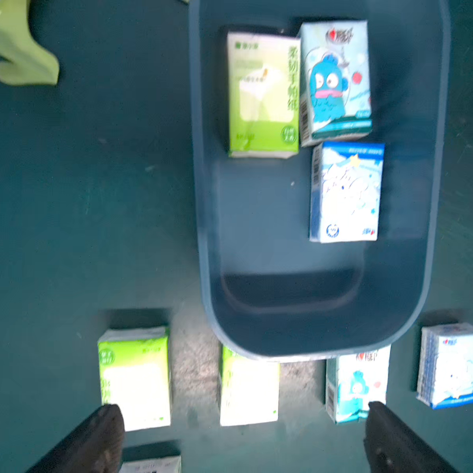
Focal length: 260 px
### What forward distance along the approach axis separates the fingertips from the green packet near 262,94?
14.8 centimetres

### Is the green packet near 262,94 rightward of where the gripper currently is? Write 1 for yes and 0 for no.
1

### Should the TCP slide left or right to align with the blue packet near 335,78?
Right

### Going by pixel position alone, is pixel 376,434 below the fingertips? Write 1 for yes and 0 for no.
1

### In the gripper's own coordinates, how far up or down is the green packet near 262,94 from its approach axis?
9.6 centimetres up

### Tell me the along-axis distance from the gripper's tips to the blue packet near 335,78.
16.1 centimetres

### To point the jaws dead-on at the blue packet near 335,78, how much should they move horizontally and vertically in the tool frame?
6.5 centimetres right, 10.6 centimetres up

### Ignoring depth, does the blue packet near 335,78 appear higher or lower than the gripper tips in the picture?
Higher

